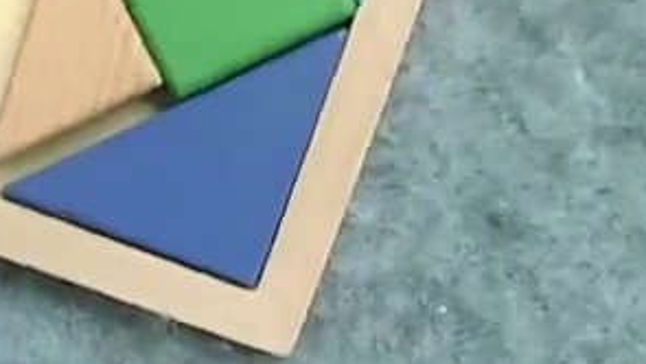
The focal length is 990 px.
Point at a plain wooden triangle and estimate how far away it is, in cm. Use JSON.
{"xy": [84, 60], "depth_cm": 16.5}
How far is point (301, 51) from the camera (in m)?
0.167
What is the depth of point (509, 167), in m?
0.179
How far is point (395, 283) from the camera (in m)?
0.181
